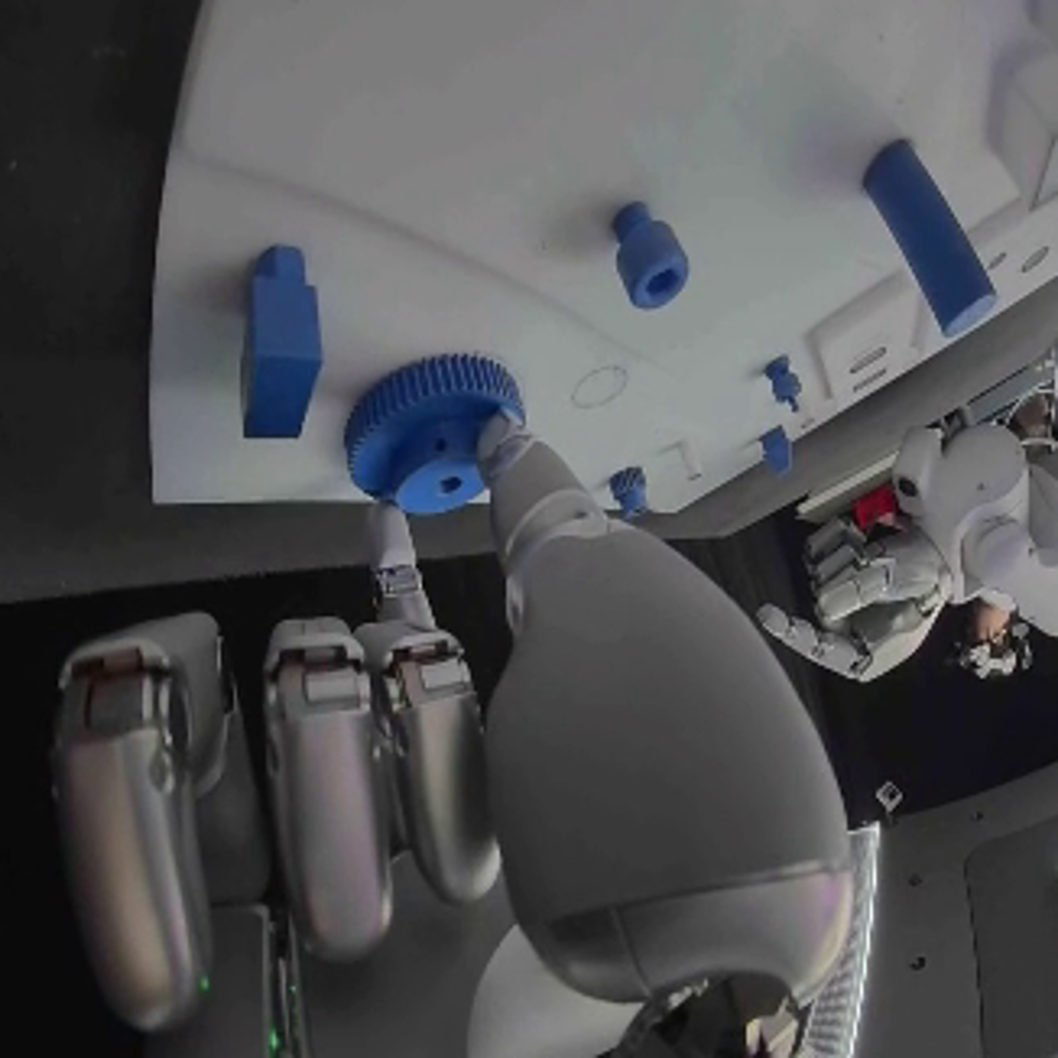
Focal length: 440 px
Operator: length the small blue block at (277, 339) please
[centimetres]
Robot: Around 3.1 cm
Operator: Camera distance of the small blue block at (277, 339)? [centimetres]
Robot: Around 6.8 cm
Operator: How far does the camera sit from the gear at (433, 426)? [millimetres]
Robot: Around 130 mm
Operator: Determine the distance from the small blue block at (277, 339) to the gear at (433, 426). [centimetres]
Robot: Around 6.5 cm
